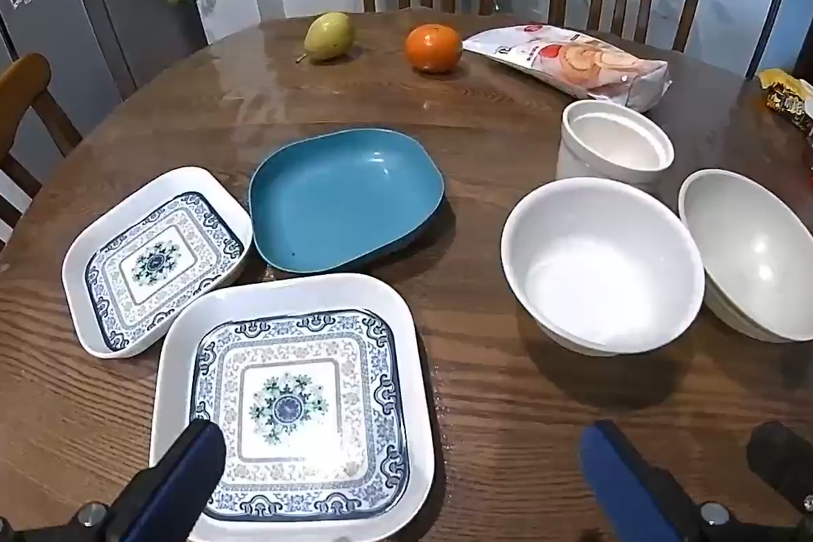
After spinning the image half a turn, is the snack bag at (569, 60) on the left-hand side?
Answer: yes
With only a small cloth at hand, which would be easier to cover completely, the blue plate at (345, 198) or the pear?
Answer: the pear
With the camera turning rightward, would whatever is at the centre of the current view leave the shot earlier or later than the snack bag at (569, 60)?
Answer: earlier
